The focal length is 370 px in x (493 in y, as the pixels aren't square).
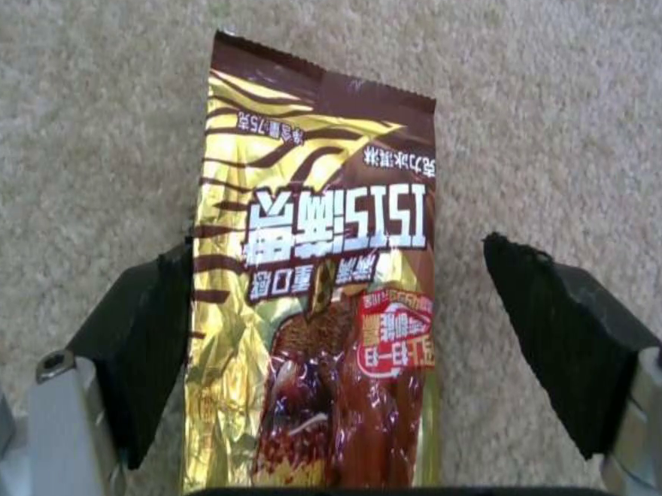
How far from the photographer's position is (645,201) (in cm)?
15.9

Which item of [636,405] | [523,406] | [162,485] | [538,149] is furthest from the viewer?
[538,149]

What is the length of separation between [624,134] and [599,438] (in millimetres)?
129

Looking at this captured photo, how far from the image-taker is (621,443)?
80mm

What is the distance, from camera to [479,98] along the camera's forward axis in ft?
0.52

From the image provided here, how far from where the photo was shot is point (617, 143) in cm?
16.4

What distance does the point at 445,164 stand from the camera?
0.15 meters

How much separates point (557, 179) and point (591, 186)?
16 millimetres

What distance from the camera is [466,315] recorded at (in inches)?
5.32

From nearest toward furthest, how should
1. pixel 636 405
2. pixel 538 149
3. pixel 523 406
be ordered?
pixel 636 405, pixel 523 406, pixel 538 149

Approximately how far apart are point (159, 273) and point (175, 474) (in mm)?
50

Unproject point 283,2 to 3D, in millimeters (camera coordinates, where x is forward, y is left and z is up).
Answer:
(153, 20, 77)

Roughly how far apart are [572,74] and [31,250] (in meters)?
0.22

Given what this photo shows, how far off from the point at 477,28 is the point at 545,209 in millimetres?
69

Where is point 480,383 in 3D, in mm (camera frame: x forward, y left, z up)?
(129, -53, -36)

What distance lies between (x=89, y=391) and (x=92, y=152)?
0.274ft

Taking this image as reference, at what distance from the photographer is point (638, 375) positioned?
0.249ft

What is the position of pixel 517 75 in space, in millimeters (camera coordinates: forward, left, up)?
(165, -84, 58)

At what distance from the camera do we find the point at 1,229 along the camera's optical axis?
0.12 metres

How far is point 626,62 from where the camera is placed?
0.581 feet

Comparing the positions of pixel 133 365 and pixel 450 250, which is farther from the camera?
pixel 450 250

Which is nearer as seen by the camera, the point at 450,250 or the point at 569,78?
the point at 450,250

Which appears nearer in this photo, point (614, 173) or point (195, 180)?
point (195, 180)
